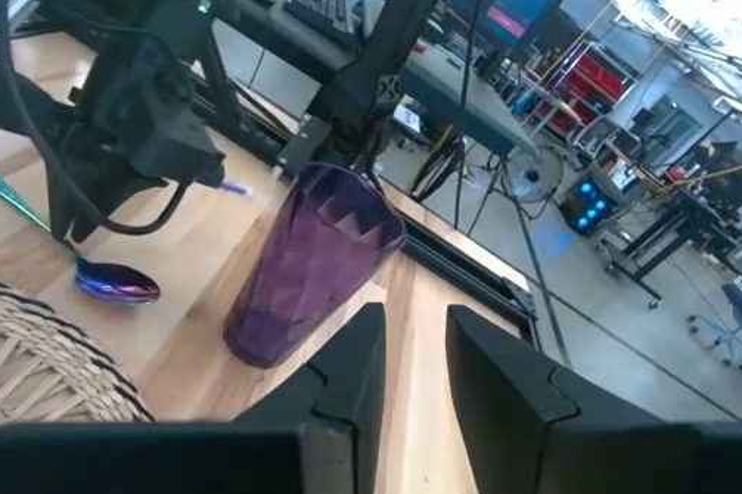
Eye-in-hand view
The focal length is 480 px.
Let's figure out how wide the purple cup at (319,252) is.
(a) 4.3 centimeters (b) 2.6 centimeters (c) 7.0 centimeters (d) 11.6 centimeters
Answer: c
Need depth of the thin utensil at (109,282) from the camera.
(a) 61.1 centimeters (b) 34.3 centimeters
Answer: b
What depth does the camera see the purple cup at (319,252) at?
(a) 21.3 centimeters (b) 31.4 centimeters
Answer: b
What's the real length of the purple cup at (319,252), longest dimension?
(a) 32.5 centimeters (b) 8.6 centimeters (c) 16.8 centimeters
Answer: c
